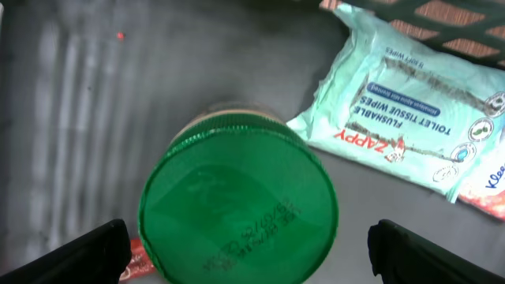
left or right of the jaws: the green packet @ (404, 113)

Right.

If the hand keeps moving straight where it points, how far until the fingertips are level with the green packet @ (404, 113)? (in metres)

0.057 m.

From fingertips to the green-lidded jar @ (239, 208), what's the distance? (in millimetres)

24 mm.

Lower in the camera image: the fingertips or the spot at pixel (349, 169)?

The fingertips.

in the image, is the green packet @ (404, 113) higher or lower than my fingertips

Higher.

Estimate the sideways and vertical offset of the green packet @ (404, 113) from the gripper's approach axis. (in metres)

Right by 0.081 m and up by 0.026 m.

